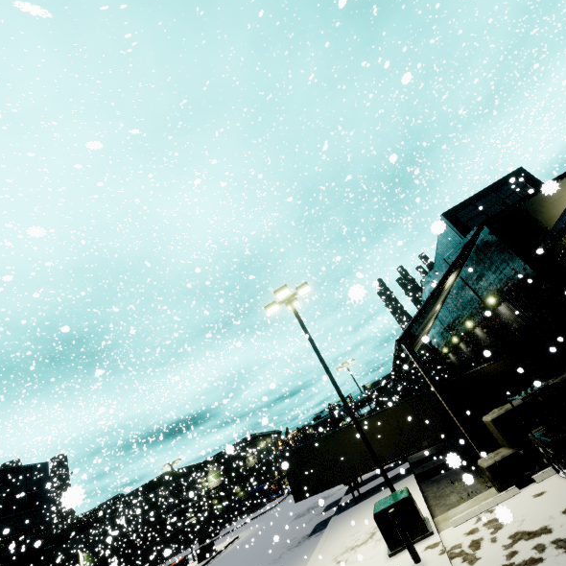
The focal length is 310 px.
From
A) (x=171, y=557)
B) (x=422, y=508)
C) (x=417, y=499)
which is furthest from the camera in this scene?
(x=171, y=557)

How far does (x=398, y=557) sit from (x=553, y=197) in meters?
14.7

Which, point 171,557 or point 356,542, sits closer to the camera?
point 356,542

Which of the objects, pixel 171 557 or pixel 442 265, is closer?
pixel 442 265

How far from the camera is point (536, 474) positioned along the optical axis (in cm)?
904

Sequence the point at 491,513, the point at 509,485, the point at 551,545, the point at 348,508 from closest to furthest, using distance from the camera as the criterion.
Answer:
the point at 551,545 → the point at 491,513 → the point at 509,485 → the point at 348,508

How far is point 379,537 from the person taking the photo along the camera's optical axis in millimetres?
11043

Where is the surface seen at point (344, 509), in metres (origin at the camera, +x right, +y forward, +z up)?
(3.66, 18.19, -13.36)

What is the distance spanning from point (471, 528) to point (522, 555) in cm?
250

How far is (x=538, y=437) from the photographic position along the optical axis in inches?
337

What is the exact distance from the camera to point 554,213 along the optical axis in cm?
1269

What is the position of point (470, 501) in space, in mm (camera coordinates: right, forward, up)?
(6422, 10515, -7465)

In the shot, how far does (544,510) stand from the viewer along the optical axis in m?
7.39

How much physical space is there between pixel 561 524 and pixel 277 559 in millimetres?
15695

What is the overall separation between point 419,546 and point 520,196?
55.9ft

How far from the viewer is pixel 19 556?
27.2 metres

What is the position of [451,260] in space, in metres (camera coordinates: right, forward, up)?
(10.10, 18.26, 1.34)

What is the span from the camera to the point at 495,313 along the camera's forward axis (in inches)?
667

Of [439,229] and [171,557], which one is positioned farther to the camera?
[171,557]

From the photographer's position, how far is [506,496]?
29.4 ft

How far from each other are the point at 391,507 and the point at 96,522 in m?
36.7

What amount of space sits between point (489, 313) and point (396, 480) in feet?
48.1

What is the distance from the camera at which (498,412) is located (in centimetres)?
1016
